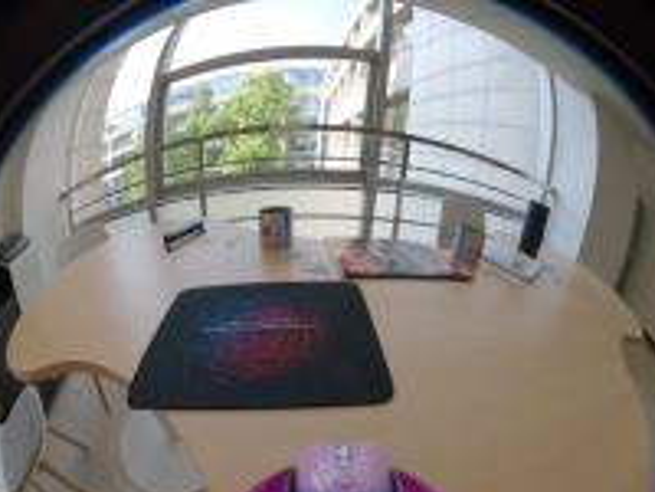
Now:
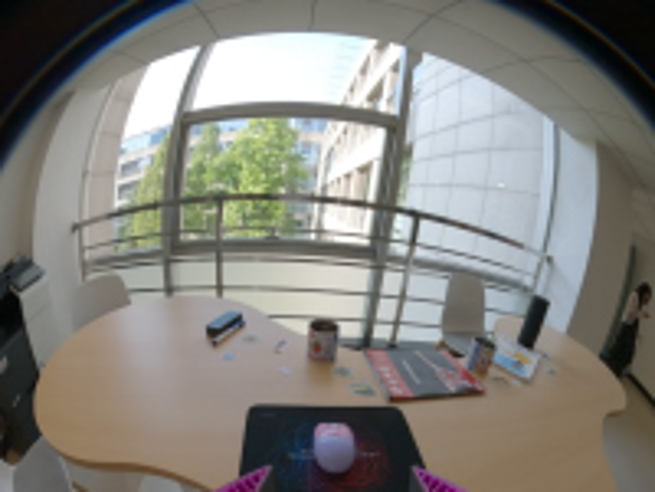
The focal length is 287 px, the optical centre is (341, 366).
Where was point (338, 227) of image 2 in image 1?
[327, 154]
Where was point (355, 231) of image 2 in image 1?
[344, 156]
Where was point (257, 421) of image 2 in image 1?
[183, 302]
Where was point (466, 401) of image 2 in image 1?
[447, 286]
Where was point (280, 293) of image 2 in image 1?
hidden
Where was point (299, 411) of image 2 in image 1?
[234, 289]
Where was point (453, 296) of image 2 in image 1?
[448, 214]
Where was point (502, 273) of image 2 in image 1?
[505, 201]
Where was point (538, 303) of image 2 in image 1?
[538, 208]
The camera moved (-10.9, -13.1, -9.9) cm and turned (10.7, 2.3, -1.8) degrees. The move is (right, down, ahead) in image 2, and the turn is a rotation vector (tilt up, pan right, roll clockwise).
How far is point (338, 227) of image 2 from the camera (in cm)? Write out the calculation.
Match in image 1: (327, 154)
Lens distortion: too large to triangulate
Estimated depth ~ 176.8 cm
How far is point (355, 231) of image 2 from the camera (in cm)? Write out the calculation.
Match in image 1: (344, 156)
Lens distortion: too large to triangulate
Estimated depth ~ 180.3 cm
